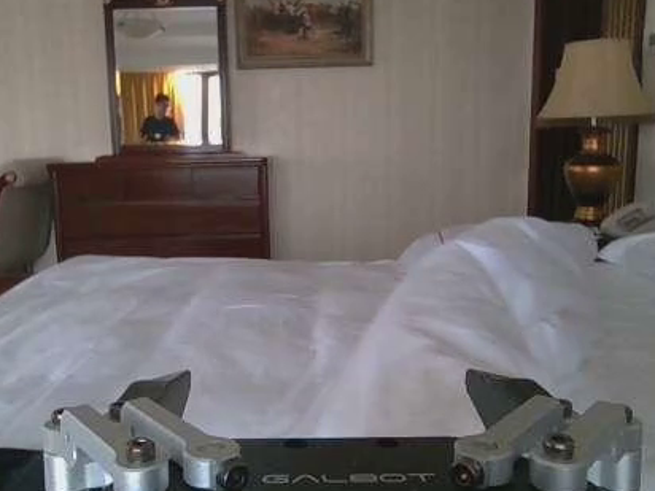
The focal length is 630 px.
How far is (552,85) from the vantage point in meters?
3.53

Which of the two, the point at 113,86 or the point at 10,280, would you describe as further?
the point at 113,86

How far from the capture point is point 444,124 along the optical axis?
369.9 centimetres

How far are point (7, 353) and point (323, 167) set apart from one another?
2794 millimetres

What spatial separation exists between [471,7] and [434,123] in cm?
68.2

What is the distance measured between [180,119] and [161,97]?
16.6 centimetres

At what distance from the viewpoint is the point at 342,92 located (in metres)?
3.64

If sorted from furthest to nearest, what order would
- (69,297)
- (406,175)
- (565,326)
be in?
(406,175), (69,297), (565,326)

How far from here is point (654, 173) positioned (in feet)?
8.11

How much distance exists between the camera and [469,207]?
3.78 m

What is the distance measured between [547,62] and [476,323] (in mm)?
3401

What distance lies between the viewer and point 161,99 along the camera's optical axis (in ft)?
11.72

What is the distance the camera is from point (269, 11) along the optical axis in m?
3.54

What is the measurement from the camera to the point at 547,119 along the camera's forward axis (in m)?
2.50

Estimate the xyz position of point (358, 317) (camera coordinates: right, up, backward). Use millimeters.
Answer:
(58, -136, -1197)

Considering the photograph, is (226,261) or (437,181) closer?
(226,261)

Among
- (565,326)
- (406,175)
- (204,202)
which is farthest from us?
(406,175)

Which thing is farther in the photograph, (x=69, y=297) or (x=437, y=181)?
(x=437, y=181)

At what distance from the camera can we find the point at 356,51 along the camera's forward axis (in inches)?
141.79

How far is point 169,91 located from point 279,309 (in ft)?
8.62

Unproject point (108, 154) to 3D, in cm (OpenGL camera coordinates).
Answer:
(-129.1, 53.5, -362.8)

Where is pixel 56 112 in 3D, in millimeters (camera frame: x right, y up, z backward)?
(-1590, 784, -3579)

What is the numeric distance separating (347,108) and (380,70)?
28.9 centimetres
